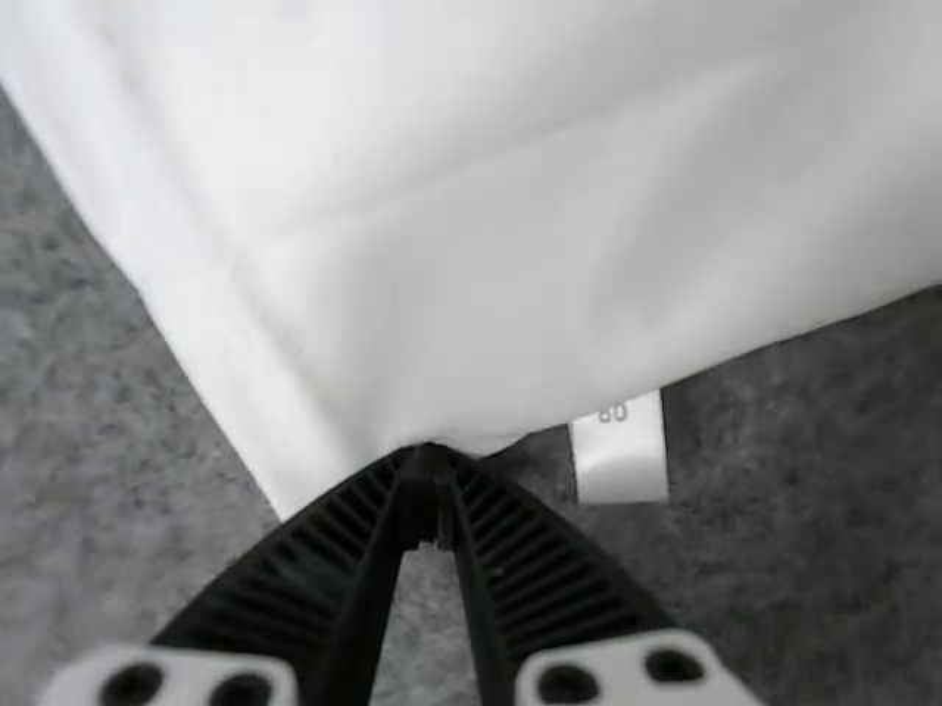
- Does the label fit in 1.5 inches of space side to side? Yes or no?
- yes
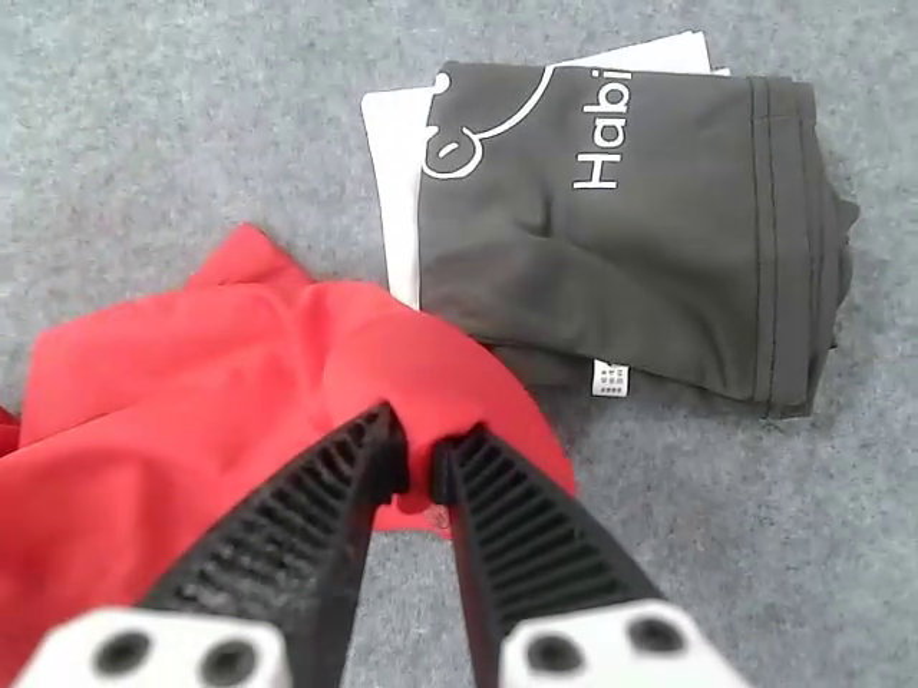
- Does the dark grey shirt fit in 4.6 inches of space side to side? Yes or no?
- no
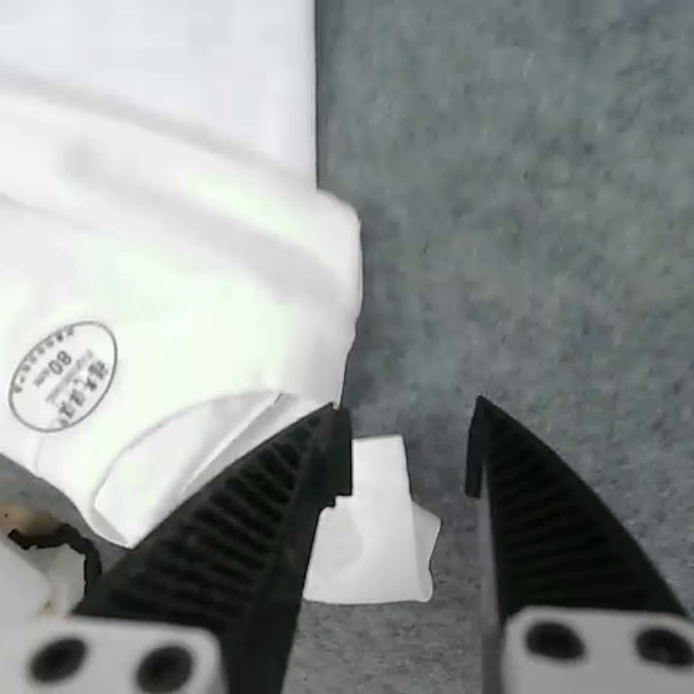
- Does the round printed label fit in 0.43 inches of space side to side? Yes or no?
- no
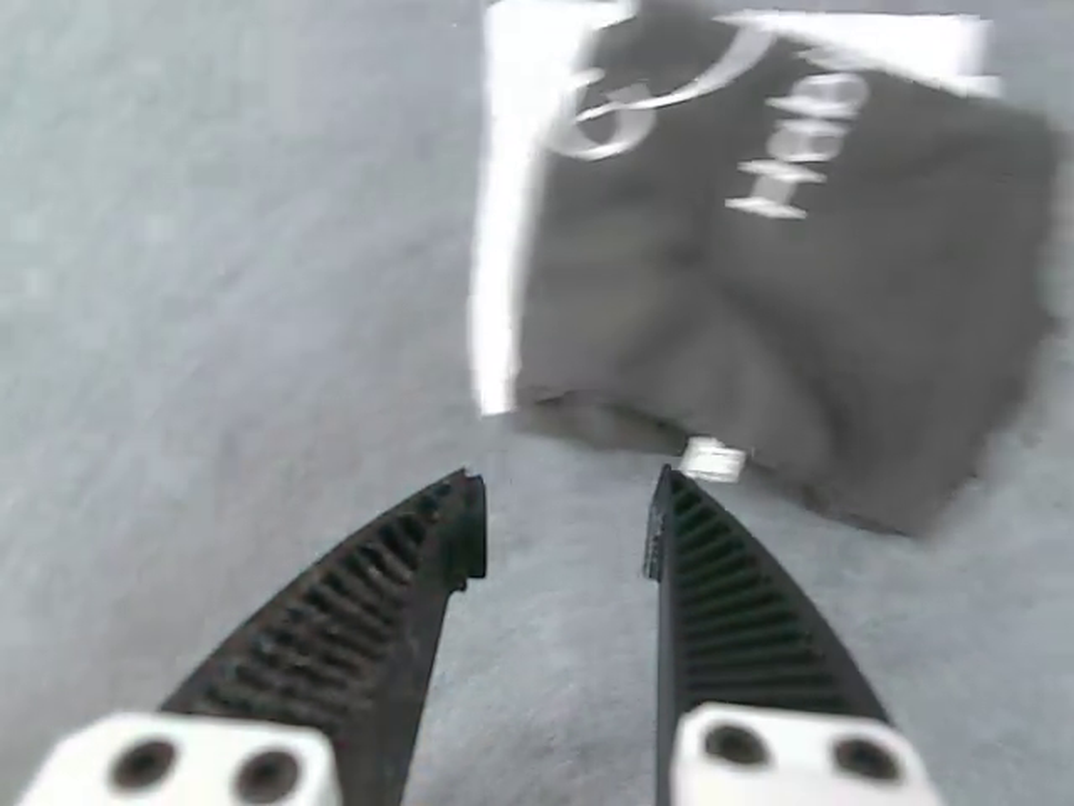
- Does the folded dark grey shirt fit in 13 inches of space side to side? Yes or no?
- yes
